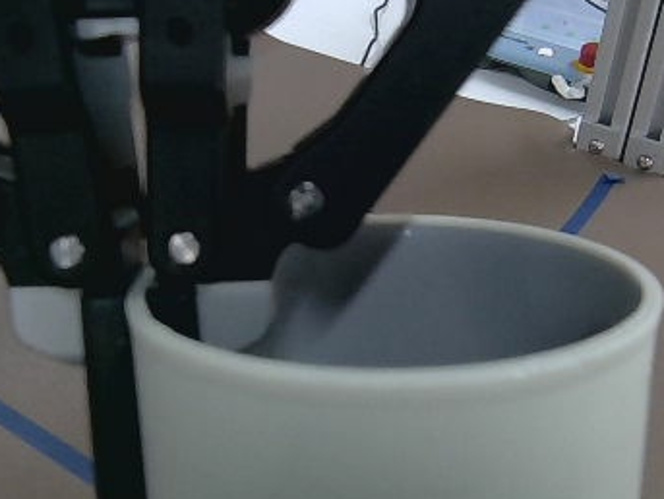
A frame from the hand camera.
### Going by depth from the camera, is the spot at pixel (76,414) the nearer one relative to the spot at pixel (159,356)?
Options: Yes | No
No

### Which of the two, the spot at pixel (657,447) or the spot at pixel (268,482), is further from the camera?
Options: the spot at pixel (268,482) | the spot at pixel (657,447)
the spot at pixel (657,447)

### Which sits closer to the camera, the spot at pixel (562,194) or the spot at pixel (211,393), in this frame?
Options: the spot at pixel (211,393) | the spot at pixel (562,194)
the spot at pixel (211,393)

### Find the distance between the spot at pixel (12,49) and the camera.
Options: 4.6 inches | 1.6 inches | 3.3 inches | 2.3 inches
4.6 inches

